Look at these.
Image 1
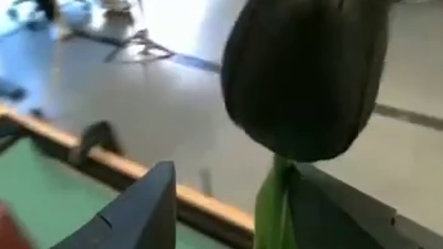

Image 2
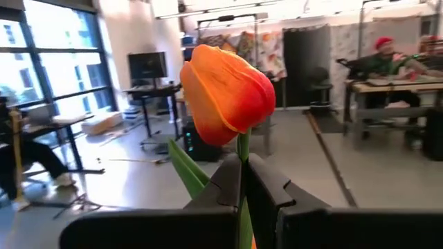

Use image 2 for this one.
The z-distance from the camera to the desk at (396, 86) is 255.7 cm.
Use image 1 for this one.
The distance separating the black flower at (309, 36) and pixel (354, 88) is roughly 1.6 cm.
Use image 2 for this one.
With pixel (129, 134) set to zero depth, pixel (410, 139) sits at -135.3 cm.
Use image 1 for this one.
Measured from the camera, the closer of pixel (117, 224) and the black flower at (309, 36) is pixel (117, 224).
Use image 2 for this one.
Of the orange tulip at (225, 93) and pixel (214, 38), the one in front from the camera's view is the orange tulip at (225, 93).
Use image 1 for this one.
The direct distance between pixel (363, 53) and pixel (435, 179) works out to 163.2 cm.
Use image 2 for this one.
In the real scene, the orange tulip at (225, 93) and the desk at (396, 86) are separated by 317.9 cm, point to point.
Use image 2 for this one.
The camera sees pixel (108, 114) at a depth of 509.8 cm.
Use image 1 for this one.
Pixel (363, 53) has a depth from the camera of 9.3 cm.
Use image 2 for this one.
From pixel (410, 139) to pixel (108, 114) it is 563.3 cm.
